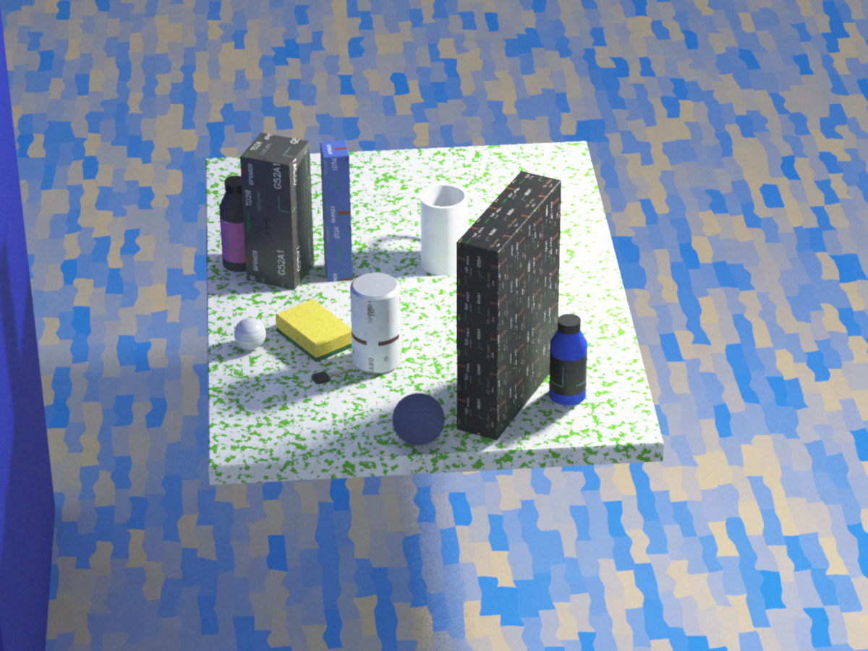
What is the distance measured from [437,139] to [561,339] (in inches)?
78.96

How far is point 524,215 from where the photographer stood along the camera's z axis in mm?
3266

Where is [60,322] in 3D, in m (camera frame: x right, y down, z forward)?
(-0.680, -0.005, 4.778)

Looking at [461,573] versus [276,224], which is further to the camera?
[461,573]

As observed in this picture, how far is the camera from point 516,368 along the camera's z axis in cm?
335.3

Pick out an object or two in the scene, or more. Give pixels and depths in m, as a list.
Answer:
- box [277, 210]: 3.590 m
- sponge [314, 330]: 3.517 m

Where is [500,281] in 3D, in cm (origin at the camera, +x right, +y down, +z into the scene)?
(8.1, -5.4, 322.6)

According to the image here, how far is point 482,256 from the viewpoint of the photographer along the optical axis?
10.532 feet

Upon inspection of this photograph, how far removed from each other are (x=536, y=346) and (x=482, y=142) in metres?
1.962

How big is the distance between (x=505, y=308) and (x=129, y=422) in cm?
140.8

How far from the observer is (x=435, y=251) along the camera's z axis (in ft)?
12.018

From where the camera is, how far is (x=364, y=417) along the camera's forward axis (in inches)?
133.80

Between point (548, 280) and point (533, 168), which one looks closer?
point (548, 280)

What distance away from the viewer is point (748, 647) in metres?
4.012

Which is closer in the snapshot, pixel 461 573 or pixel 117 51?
pixel 461 573

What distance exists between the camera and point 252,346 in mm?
3511

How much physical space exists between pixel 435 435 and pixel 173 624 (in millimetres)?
909

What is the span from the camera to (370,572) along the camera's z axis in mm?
4170
